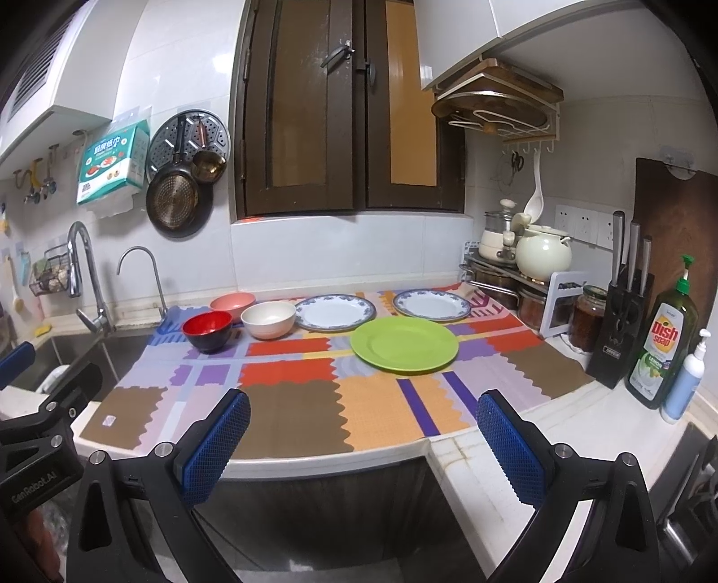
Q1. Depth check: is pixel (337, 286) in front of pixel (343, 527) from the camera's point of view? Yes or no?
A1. no

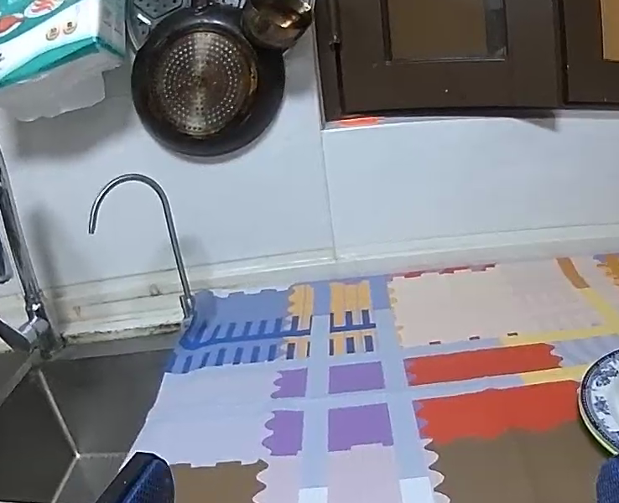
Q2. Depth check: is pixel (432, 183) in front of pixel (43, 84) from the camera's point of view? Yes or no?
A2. no

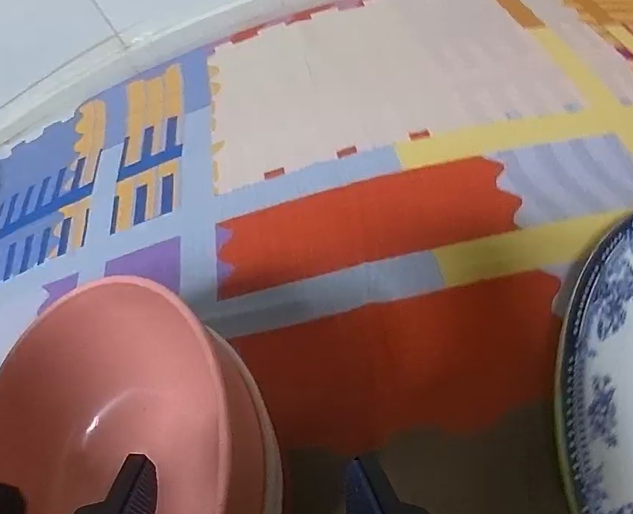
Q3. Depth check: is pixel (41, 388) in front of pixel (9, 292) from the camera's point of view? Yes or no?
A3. yes

